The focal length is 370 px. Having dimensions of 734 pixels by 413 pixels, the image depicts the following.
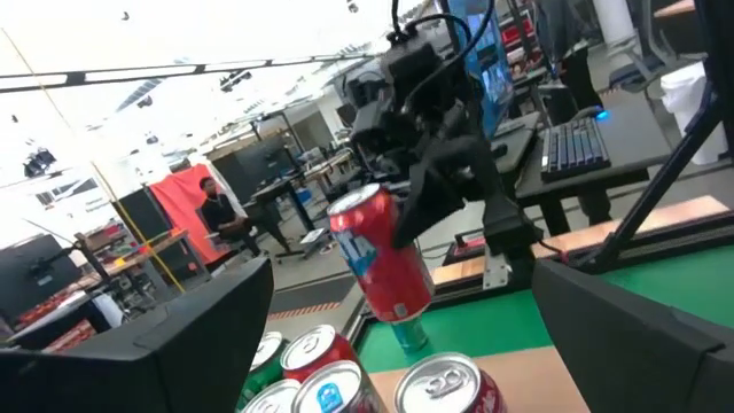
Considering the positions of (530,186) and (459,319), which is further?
(530,186)

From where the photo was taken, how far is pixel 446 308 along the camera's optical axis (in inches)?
30.54

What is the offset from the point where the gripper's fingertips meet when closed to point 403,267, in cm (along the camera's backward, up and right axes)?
(-22.3, -3.3, 1.9)

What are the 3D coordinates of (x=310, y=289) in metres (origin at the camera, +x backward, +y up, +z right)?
(-3.557, -0.762, -0.575)

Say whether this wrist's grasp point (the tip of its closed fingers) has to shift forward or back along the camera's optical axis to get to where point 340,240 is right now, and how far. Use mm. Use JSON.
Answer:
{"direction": "forward", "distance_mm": 221}

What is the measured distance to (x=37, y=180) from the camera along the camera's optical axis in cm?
412.7

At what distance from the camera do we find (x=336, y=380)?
0.803 ft

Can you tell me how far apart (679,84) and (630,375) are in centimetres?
302.8

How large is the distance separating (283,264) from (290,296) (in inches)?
43.63

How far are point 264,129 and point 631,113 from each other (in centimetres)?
473.1

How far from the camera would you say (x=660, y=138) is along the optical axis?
35.73 inches

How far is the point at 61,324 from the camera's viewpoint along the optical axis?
268.9cm

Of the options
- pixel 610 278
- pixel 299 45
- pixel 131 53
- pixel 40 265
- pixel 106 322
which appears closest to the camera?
pixel 610 278

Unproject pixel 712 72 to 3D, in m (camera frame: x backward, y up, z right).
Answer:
(-0.510, 0.190, 0.475)

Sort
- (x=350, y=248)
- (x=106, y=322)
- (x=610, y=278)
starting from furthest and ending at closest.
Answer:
1. (x=106, y=322)
2. (x=610, y=278)
3. (x=350, y=248)

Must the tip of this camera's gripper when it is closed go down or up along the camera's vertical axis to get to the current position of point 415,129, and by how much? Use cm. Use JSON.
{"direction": "up", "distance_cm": 10.1}

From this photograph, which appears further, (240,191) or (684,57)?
(240,191)

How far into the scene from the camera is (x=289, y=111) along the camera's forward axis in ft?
17.02

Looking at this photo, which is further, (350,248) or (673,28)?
(673,28)

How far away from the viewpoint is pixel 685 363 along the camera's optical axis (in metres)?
0.06

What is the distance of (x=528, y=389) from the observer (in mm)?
332

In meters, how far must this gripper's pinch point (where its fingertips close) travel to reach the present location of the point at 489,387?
0.14

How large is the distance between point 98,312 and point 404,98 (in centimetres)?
352.4

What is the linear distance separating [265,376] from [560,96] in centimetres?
189.3

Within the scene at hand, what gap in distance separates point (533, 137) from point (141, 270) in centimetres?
402.3

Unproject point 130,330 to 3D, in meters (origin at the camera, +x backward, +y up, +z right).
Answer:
(-0.063, -0.021, -0.041)

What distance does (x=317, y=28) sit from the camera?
480.1 cm
